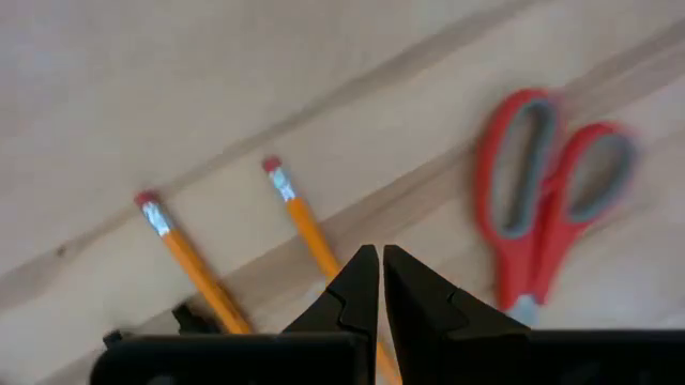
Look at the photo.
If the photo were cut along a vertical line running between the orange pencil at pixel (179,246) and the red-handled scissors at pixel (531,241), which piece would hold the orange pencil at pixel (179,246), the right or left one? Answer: Left
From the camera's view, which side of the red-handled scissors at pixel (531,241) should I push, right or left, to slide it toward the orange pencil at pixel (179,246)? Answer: Right
